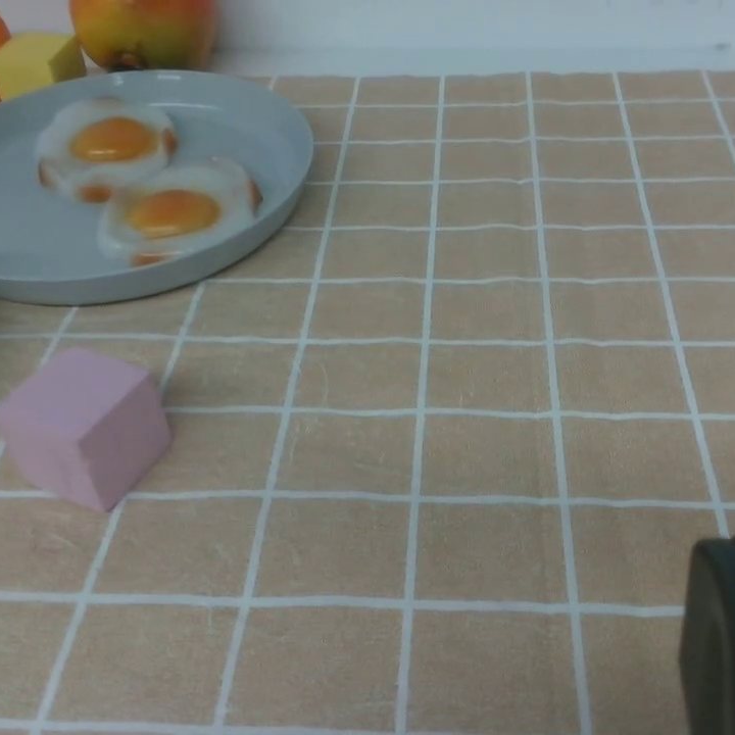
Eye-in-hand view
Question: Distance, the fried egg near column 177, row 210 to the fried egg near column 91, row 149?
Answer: The distance is about 79 mm.

